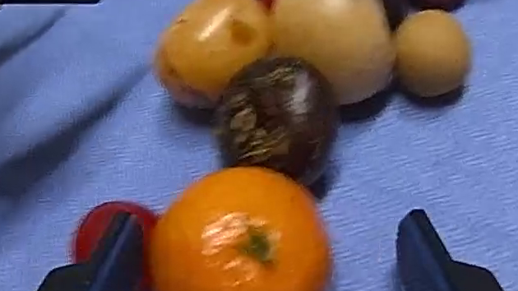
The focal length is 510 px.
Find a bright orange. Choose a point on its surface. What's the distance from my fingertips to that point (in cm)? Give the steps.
Where the fingertips would meet: pixel (271, 234), depth ~ 12.9 cm
Bright orange: pixel (241, 249), depth ~ 10.7 cm
Ahead = object depth - fingertip depth = 10.7 - 12.9 = -2.2 cm
Right of the fingertips ~ -0.7 cm
Down from the fingertips ~ -0.3 cm
Distance = sqrt(ahead**2 + right**2 + down**2) = sqrt((-2.2)**2 + (-0.7)**2 + (-0.3)**2) = 2.3 cm
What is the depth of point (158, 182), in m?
0.170
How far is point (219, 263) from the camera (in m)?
0.106
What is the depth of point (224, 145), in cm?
14.5
